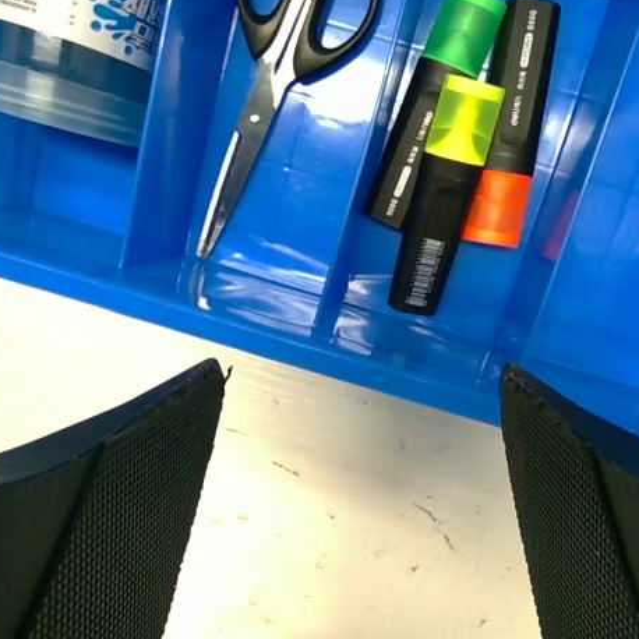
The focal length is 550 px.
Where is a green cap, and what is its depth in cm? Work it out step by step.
Pixel: (463, 31)
Endpoints: (438, 17), (492, 40)
Apparent span = sqrt((492 - 438)**2 + (40 - 17)**2) = 59 px
Real span ~ 2.5 cm
Depth = focal length * real span / apparent span = 550 * 2.5 / 59 = 23.3 cm
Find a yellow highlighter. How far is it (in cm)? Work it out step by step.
Pixel: (468, 112)
Endpoints: (410, 313), (476, 81)
Apparent span = sqrt((476 - 410)**2 + (313 - 81)**2) = 241 px
Real span ~ 10.5 cm
Depth = focal length * real span / apparent span = 550 * 10.5 / 241 = 24.0 cm
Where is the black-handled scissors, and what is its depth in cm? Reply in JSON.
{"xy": [288, 49], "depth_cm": 24.5}
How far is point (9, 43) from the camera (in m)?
0.198
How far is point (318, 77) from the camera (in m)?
0.251
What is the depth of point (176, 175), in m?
0.240
